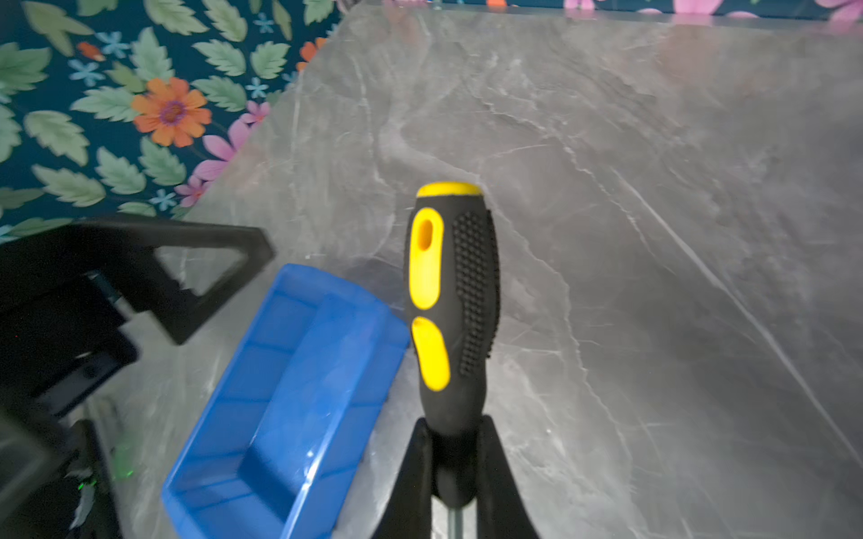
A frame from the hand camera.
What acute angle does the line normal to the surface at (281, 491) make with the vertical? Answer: approx. 1°
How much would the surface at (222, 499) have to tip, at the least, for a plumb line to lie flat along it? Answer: approx. 4°
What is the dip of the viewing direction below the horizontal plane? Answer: approx. 58°
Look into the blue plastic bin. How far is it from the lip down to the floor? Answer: approx. 2.3 inches
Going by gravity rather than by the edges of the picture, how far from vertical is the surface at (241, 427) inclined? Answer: approx. 0°
